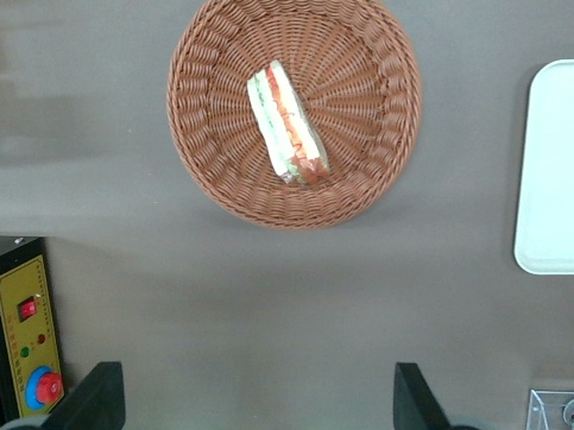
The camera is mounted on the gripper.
Q: Which sits further from the lens, the spot at [334, 12] or the spot at [95, 280]?
A: The spot at [95, 280].
Q: If you measured from the camera, would the spot at [374, 76] or the spot at [169, 244] be closer?
A: The spot at [374, 76].
Q: Who's farther from the camera here, the spot at [114, 265] or the spot at [440, 77]?
A: The spot at [114, 265].
Q: Give the 3D distance separating the spot at [440, 77] and the spot at [12, 329].
A: About 24.5 inches.
Q: I'd like the distance from the camera to the spot at [12, 329].
A: About 23.3 inches.
